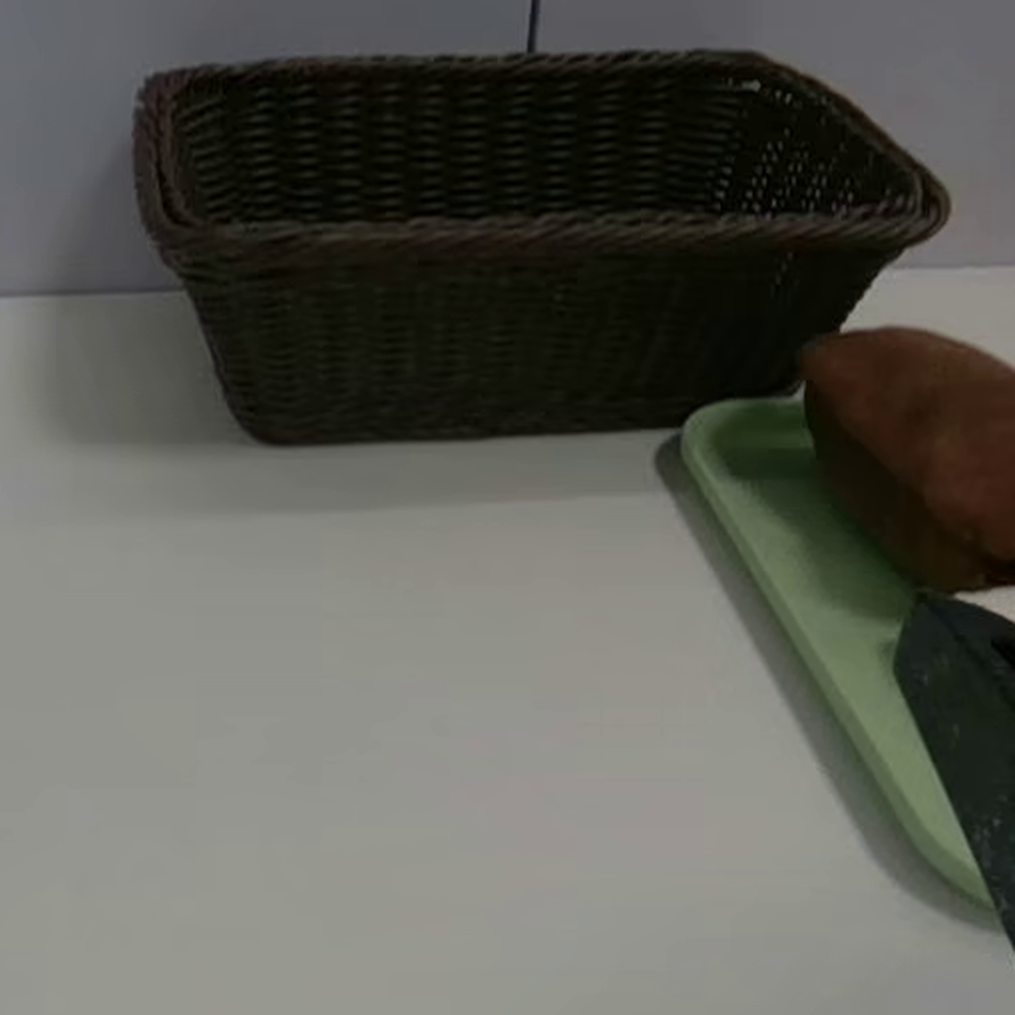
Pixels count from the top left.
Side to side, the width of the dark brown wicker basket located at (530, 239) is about 26.7 cm.
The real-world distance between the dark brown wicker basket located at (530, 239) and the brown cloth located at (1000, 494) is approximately 17.0 cm.
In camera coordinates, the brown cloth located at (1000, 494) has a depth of 38.9 cm.
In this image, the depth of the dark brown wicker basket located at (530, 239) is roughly 43.2 cm.
